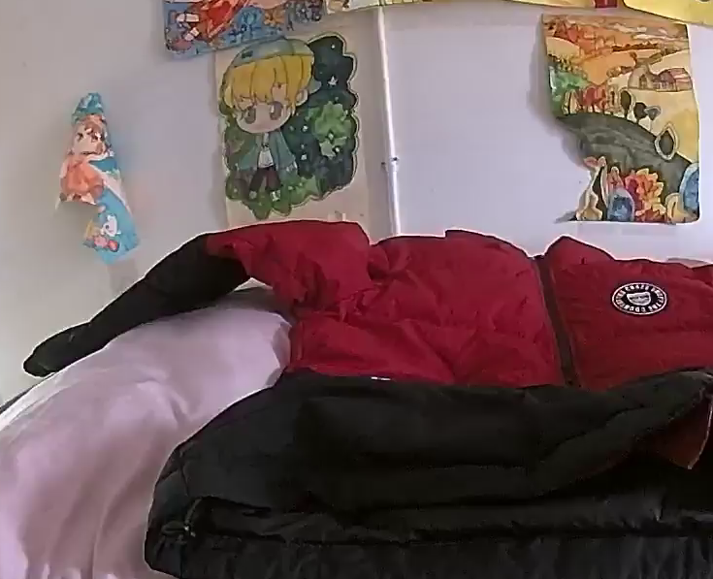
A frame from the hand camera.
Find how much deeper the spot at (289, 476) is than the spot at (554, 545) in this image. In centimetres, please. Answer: 4.6 centimetres.
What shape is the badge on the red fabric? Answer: Round
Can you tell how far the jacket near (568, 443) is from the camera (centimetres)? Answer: 23.7 centimetres.
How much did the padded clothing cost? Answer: Can't tell from the photo
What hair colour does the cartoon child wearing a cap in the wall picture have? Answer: Yellow (blond)
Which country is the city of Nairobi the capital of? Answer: Kenya
